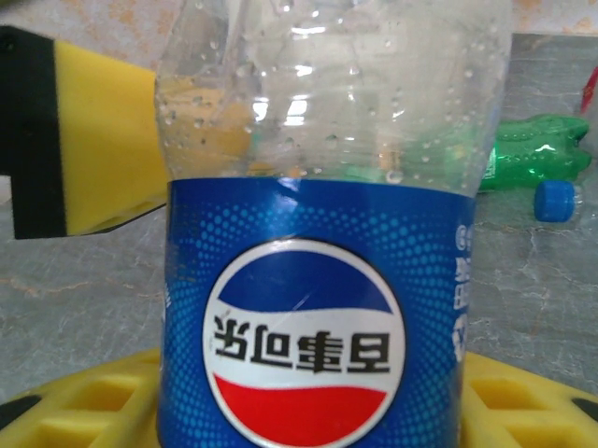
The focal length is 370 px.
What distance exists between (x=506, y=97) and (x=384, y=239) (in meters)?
0.44

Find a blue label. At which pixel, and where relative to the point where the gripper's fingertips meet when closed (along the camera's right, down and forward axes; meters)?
[308,317], offset (0.000, -0.023, -0.046)

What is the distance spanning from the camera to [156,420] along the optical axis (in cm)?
6.2

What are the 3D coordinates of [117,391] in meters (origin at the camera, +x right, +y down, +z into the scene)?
(-0.036, 0.034, 0.071)

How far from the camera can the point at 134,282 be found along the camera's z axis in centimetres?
35.7

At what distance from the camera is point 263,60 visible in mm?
61

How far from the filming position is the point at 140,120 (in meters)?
0.11

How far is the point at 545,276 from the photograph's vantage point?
0.896ft

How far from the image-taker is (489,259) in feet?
0.96

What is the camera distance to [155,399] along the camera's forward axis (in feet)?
0.21

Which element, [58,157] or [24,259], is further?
[24,259]

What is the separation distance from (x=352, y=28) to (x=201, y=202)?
0.124 ft

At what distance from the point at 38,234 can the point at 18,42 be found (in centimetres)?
5.5

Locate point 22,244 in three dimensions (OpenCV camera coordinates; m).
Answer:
(-0.334, 0.028, 0.432)

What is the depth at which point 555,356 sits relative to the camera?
239mm

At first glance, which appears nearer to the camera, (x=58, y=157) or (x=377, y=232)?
(x=377, y=232)

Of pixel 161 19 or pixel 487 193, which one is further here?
pixel 161 19

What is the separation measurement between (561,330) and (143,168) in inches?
11.01
